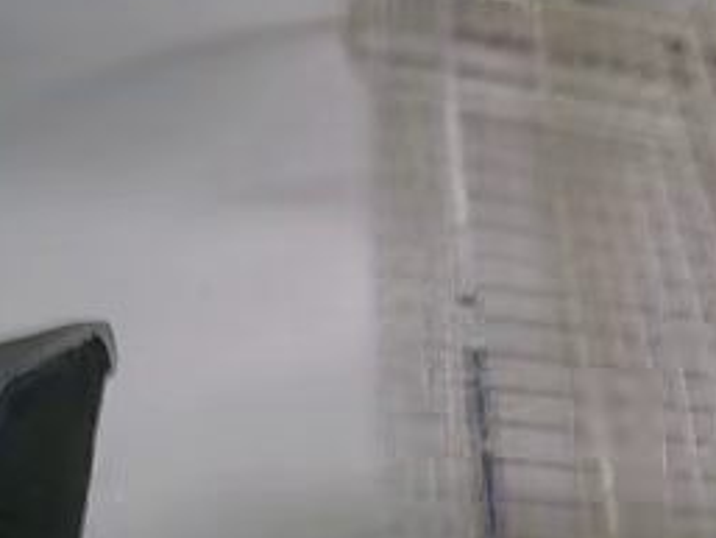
Operator: Checking: how far is the spot at pixel (344, 232) from the spot at pixel (561, 85)? I need it in inches.
Robot: 4.4 inches.
Operator: Checking: how far is the spot at pixel (397, 313) from the spot at pixel (647, 344)? I need it in inches.
Robot: 3.2 inches.
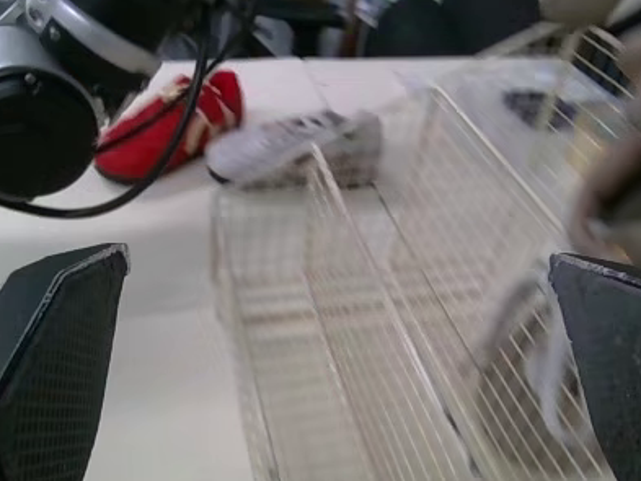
Operator: Checking: how far is the spot at pixel (2, 405) from the spot at pixel (181, 292)? I need it in inches.
Robot: 16.2 inches.
Operator: Checking: how far is the spot at pixel (503, 114) from the spot at pixel (129, 70)? I need it in inches.
Robot: 19.3 inches.
